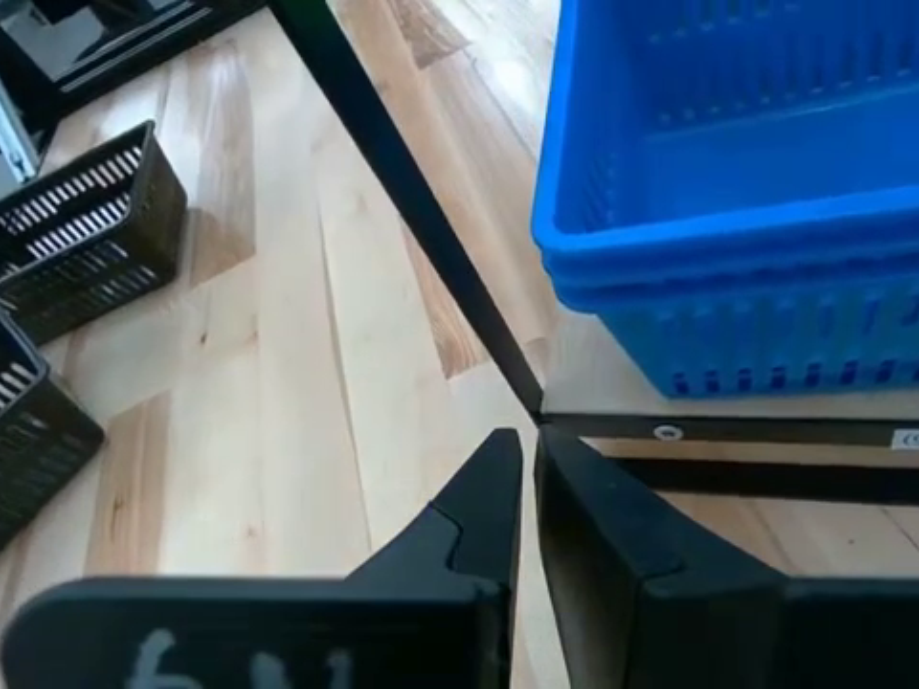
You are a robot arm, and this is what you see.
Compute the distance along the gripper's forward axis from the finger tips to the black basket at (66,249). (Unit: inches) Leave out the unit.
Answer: 9.9
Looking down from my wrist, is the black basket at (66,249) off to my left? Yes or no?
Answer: Yes.
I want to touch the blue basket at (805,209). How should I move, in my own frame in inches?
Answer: right 1.8; up 1.6; forward 0.2
